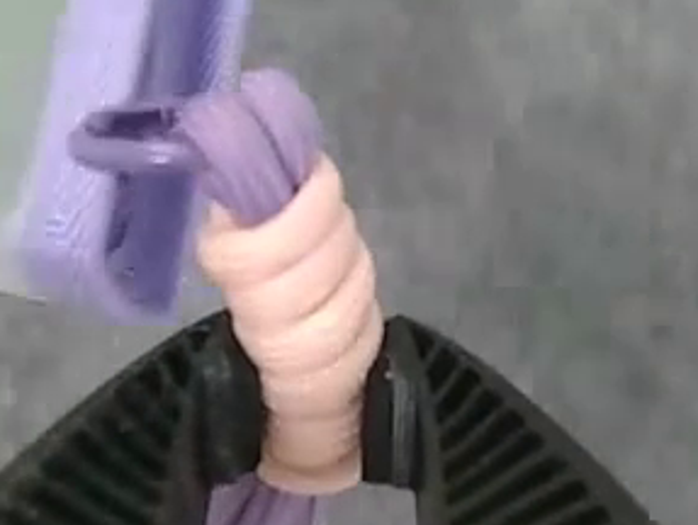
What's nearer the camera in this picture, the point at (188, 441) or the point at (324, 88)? the point at (188, 441)
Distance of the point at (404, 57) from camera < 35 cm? yes
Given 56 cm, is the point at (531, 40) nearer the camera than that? yes
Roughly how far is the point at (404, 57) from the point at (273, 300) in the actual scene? 18.0 cm
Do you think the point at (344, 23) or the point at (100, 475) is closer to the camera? the point at (100, 475)
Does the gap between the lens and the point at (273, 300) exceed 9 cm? yes
